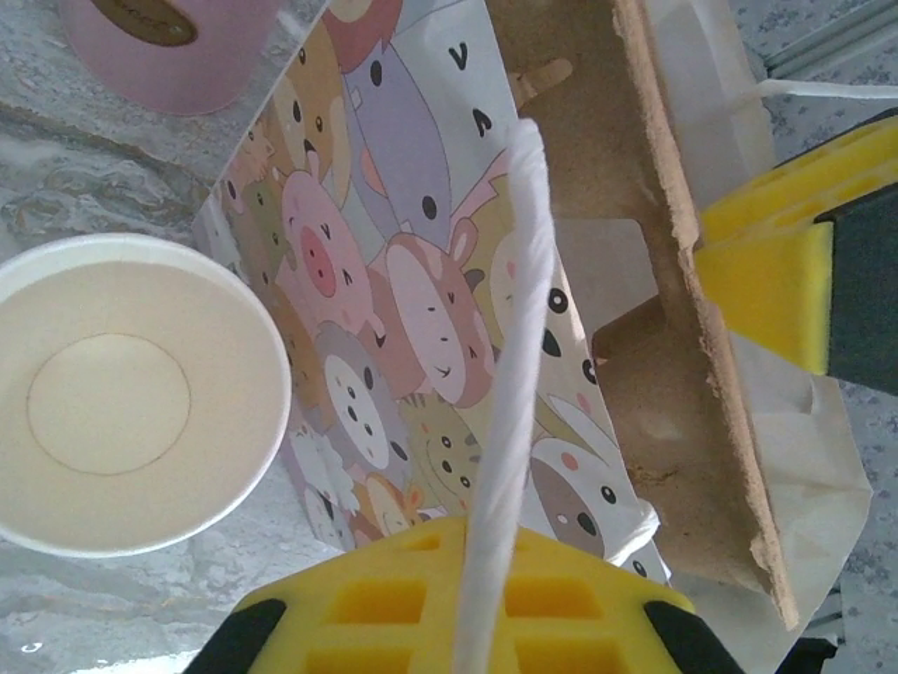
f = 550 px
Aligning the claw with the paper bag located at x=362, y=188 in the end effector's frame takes 29 millimeters left and 42 millimeters up.
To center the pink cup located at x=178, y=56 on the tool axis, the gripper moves 146 millimeters left and 81 millimeters up.
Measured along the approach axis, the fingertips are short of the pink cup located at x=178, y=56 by 243 millimeters.
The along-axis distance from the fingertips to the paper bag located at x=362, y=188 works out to 93 millimeters.
